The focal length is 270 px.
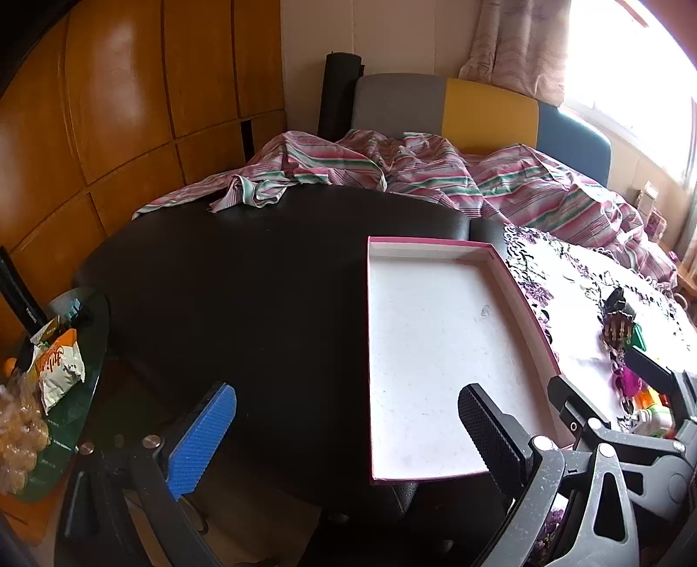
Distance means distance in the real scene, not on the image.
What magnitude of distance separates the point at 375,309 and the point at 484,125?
94.3 cm

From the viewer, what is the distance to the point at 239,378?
0.816ft

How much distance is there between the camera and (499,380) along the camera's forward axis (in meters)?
0.230

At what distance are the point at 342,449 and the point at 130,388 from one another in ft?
0.837

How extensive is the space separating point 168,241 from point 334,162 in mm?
475

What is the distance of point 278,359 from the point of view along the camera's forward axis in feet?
0.874

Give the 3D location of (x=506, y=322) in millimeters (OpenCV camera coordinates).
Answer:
(194, 22, 282)

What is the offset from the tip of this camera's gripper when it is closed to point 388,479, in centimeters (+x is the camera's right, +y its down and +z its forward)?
(2.9, 8.1, 1.9)

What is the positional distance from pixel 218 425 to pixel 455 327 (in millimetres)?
258

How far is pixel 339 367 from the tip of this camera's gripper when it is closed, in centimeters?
13.2

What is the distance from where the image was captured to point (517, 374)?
0.231m

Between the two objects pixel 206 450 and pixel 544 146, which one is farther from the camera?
pixel 544 146

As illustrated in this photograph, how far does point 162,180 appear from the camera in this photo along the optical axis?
729mm

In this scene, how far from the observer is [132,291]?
354mm

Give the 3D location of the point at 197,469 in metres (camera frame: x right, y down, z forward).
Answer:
(-0.049, 0.054, 0.066)

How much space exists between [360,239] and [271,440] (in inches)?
12.85

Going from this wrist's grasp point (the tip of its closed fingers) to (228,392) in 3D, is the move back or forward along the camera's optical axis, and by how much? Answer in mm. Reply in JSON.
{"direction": "back", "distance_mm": 30}

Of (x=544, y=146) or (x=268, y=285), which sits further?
(x=544, y=146)

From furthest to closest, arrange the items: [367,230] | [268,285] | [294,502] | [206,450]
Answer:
[367,230] → [268,285] → [294,502] → [206,450]

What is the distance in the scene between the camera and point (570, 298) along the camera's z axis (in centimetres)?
32.1

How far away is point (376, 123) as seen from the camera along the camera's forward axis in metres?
0.907

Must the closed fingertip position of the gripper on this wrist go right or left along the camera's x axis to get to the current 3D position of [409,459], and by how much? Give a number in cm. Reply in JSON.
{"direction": "right", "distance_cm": 5.1}

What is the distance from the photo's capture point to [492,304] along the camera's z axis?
11.97 inches

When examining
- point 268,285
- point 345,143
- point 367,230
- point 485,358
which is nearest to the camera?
point 485,358

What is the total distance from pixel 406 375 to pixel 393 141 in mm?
891

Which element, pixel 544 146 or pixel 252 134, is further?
pixel 252 134

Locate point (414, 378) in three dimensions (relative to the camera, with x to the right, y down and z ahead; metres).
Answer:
(0.064, 0.069, 0.238)
